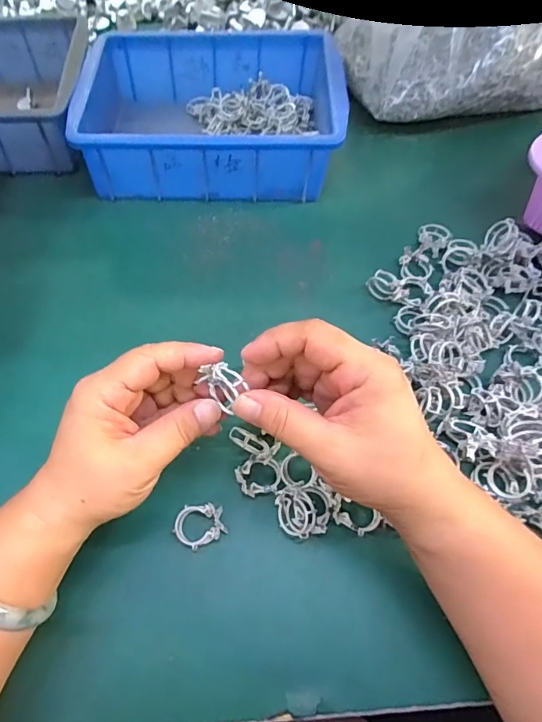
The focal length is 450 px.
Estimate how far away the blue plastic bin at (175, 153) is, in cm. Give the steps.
Opposite edges: (67, 116), (348, 116)
True size ~ 27.9 cm
Size in the image = 348 - 67 = 281 px
Depth = focal length * true size / size in the image = 450 * 27.9 / 281 = 44.7 cm
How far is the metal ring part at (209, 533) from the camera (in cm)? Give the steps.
Opposite edges: (172, 530), (227, 530)
True size ~ 3.5 cm
Size in the image = 227 - 172 = 55 px
Depth = focal length * true size / size in the image = 450 * 3.5 / 55 = 28.6 cm
